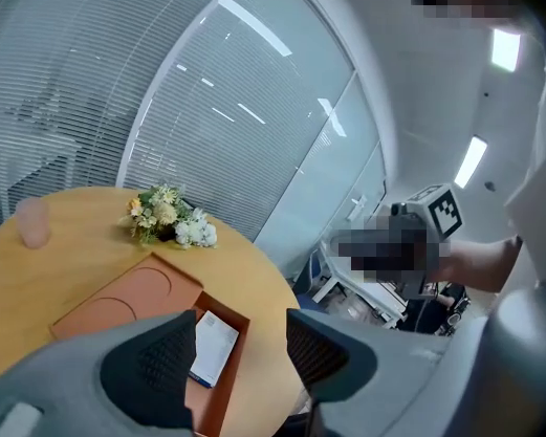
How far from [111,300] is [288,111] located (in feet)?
4.073

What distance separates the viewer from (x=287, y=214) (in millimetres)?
1527

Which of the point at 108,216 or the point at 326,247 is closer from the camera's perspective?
the point at 108,216

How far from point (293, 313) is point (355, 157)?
209.3 centimetres

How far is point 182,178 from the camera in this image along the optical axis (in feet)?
2.627

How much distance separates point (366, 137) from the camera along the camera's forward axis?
171.1cm

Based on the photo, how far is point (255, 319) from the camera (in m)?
0.387

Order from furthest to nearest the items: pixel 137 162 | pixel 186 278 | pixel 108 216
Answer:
pixel 137 162, pixel 108 216, pixel 186 278

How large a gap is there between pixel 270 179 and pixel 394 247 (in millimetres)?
1067

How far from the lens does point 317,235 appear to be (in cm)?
215.8

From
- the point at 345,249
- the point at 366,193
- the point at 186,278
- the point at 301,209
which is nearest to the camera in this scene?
the point at 345,249

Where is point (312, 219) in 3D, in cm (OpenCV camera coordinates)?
(46.8, 0.9, 185.9)

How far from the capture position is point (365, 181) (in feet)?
7.417

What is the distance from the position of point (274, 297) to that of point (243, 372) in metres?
0.311

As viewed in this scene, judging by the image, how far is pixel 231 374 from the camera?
7.24 inches

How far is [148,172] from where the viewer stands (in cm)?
66.3

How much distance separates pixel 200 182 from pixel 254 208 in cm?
47.3

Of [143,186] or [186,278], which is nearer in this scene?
[186,278]

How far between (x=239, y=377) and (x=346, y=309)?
2.911m

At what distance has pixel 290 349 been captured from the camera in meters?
0.082

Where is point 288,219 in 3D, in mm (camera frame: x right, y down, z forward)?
(157, 10, 1577)

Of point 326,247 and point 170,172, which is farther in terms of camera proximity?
point 326,247

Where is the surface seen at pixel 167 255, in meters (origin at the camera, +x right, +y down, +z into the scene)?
(-0.318, 0.108, 0.402)
